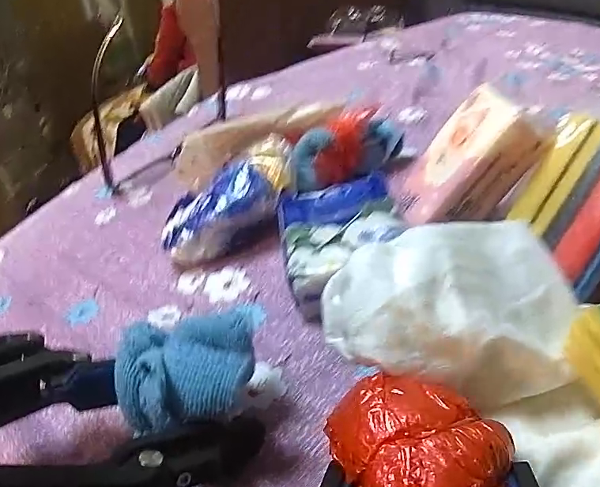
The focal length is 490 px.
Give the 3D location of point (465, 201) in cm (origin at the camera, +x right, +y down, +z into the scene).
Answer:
(6.7, -1.9, 19.3)

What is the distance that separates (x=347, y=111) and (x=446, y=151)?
0.11m

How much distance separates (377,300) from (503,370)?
0.04 meters

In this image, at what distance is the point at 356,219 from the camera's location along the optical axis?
0.21m

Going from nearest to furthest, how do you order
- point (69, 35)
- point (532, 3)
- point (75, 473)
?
1. point (75, 473)
2. point (532, 3)
3. point (69, 35)

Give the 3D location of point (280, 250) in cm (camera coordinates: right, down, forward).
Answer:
(-1.0, 0.4, 25.7)

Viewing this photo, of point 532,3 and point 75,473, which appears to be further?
point 532,3

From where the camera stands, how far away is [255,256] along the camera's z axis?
25.9 cm

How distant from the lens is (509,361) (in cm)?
12.3

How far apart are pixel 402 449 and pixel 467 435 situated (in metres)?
0.01

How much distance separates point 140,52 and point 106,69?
26.1cm

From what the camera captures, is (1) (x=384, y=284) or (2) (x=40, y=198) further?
(2) (x=40, y=198)

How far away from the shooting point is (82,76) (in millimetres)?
2918

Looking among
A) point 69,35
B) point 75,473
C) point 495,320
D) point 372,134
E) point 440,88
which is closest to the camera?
point 75,473

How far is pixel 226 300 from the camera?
235mm

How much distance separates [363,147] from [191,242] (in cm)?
11.4

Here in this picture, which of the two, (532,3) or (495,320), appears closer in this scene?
(495,320)

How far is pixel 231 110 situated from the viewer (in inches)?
18.35

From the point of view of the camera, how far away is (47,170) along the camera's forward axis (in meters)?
2.94

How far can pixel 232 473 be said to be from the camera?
15.3 cm

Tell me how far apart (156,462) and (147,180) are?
0.998ft

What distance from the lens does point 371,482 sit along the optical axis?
96mm

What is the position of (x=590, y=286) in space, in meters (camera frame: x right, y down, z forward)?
(0.103, 0.013, 0.152)
